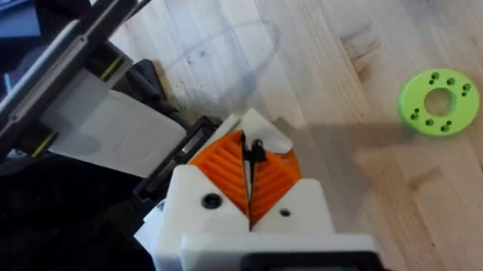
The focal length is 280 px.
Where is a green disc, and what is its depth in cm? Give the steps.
Location: (445, 79)
Edge pixels: (438, 69), (438, 135)
Size in pixels = 135 - 69 = 66 px
True size: about 8.5 cm
Depth = focal length * true size / size in pixels = 280 * 8.5 / 66 = 36.1 cm
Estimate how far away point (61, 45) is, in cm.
15.2
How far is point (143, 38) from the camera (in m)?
0.475
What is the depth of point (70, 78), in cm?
16.1
